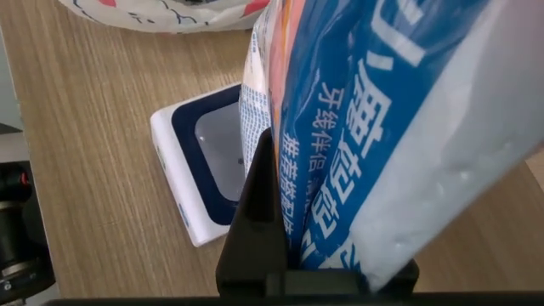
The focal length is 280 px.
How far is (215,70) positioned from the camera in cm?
26.0

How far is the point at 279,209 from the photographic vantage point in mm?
81

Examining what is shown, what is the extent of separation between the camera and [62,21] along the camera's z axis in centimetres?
23.8

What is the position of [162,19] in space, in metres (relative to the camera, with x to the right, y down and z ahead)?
(-0.085, -0.103, 0.218)

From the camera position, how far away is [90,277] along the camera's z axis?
0.628 feet

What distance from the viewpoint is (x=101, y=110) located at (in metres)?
0.225

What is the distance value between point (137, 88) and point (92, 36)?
0.206 ft

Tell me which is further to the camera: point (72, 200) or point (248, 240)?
point (72, 200)

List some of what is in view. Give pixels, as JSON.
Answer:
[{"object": "packet", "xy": [357, 127]}]

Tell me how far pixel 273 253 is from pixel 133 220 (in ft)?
0.569

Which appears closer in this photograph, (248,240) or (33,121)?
(248,240)

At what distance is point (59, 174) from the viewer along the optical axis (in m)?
0.204

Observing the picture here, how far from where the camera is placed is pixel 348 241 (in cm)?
6.1

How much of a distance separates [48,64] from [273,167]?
23.7 centimetres

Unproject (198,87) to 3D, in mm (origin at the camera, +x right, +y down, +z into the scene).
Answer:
(-66, -58, 251)

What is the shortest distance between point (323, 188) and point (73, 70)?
251 millimetres

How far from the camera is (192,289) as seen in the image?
204 millimetres

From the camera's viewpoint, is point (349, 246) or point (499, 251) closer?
point (349, 246)
